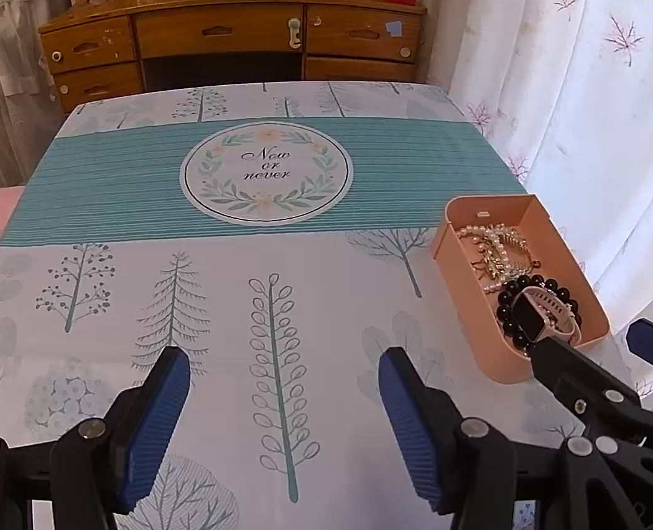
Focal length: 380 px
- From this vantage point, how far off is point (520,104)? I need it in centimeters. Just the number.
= 60.5
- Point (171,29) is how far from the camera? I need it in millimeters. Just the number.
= 883
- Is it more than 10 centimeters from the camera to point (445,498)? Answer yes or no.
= No
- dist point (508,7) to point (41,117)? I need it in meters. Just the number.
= 1.423
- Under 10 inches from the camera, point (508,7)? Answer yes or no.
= No
